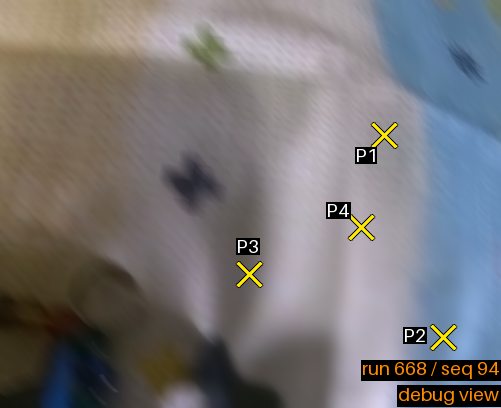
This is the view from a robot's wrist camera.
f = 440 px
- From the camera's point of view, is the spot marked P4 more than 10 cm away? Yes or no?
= Yes
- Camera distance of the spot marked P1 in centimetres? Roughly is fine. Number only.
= 16
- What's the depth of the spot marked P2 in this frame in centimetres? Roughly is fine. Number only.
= 14
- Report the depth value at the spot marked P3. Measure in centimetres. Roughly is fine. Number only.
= 13
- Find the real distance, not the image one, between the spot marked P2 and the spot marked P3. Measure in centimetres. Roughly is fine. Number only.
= 7
